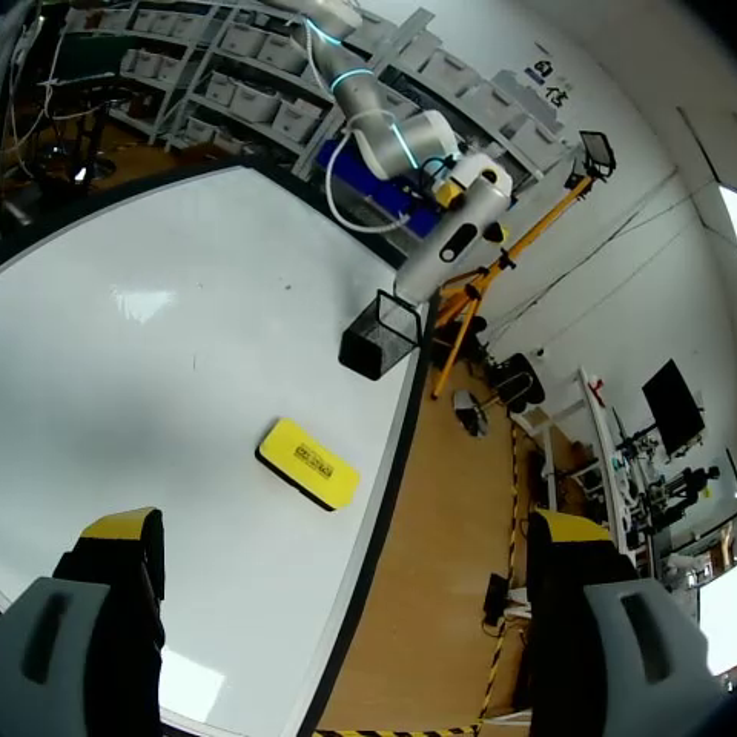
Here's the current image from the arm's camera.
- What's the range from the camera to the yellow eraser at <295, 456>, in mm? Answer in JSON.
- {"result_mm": 325}
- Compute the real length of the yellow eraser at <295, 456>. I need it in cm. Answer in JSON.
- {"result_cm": 11.2}
